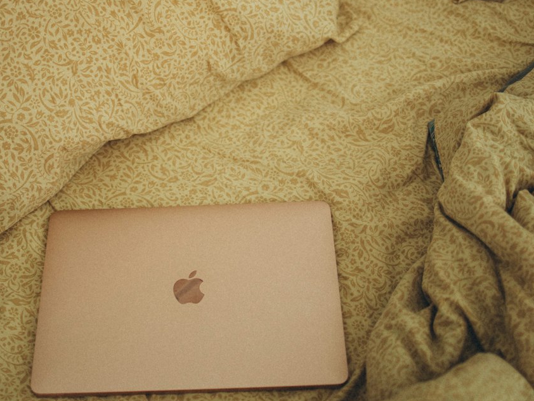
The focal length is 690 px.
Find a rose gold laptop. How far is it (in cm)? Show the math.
Position in the image: (190, 301)
Endpoints: (39, 309), (335, 292)
Size in pixels = sqrt((335 - 39)^2 + (309 - 292)^2) = 296 px
Actual size ≈ 30.3 cm
Depth = focal length * actual size / size in pixels = 690 * 30.3 / 296 = 70.6 cm
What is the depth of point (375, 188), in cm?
79.2
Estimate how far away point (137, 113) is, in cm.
77.7
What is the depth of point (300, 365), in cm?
67.7
